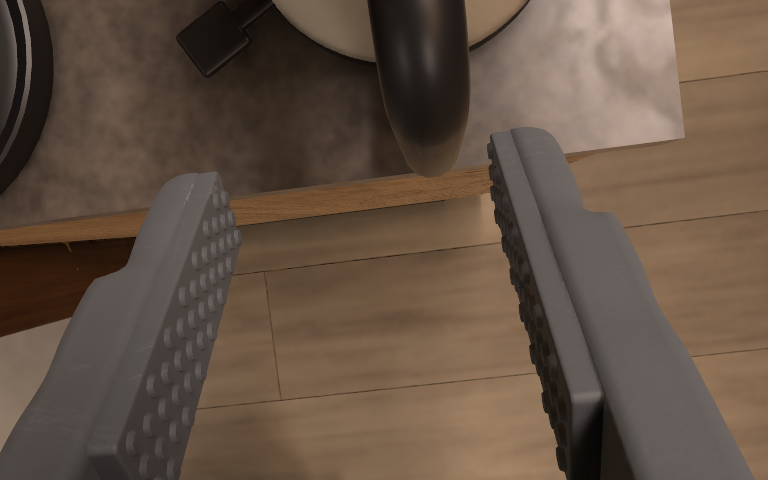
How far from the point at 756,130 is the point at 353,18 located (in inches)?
43.88

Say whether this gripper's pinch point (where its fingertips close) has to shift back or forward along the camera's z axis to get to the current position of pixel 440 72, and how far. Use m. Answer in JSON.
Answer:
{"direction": "forward", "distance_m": 0.037}

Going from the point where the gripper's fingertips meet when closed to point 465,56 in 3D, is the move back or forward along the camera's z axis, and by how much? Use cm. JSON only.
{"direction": "forward", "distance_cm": 4.1}

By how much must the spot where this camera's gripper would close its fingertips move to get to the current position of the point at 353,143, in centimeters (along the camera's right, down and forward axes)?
(-1.1, -3.4, 22.2)

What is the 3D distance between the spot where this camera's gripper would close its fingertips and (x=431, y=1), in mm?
53

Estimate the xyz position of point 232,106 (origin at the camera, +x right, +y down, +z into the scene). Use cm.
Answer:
(-7.8, -6.9, 36.0)

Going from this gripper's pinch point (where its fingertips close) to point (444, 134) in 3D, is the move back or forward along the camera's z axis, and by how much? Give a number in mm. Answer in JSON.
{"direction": "forward", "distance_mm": 56}

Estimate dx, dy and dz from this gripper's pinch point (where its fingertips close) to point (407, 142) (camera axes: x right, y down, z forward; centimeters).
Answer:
(1.1, -1.3, 6.5)

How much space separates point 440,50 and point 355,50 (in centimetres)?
16.3

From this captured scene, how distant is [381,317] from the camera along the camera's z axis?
1245 mm

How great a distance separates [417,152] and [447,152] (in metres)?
0.013

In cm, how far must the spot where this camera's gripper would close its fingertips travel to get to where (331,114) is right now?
22.9

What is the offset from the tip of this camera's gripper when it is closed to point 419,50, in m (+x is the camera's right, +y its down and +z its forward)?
(0.013, -0.030, 0.034)

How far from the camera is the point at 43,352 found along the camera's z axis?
50.86 inches

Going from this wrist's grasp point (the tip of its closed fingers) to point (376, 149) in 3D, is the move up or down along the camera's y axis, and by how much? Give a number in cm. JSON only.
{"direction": "up", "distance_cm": 3.1}

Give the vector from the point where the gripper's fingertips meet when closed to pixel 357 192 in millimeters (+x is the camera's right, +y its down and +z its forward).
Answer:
(-14, -18, 359)

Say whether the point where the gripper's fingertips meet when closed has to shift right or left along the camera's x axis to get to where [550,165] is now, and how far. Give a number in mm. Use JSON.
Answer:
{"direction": "right", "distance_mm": 30}

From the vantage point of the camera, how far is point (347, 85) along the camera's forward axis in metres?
0.355

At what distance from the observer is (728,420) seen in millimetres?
1209

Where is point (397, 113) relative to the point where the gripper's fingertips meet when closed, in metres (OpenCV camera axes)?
(0.008, -0.018, 0.050)
